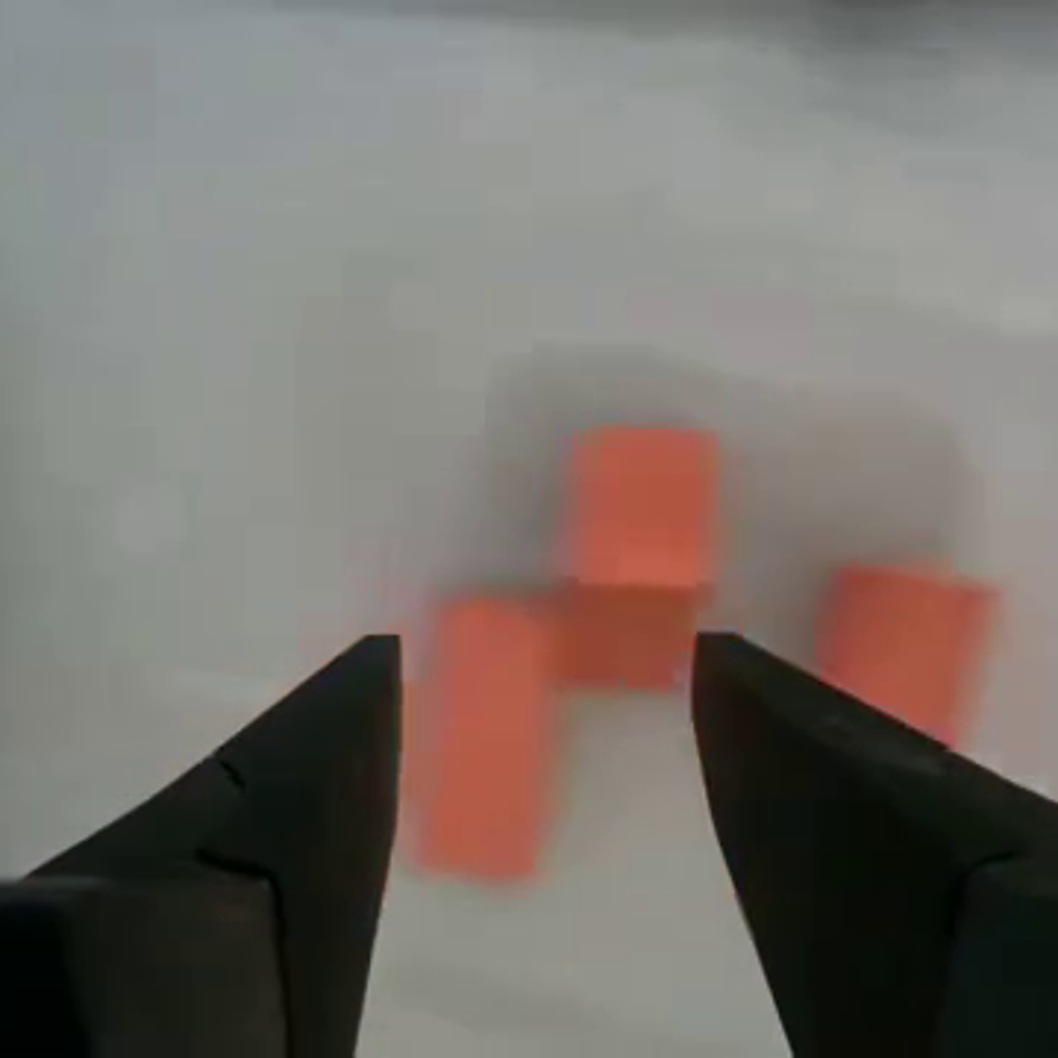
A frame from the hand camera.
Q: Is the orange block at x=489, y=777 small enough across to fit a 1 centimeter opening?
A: No
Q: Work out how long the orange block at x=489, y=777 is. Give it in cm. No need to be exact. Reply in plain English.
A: I make the orange block at x=489, y=777 about 6 centimeters.
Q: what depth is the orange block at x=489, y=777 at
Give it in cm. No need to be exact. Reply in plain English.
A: Around 21 centimeters.
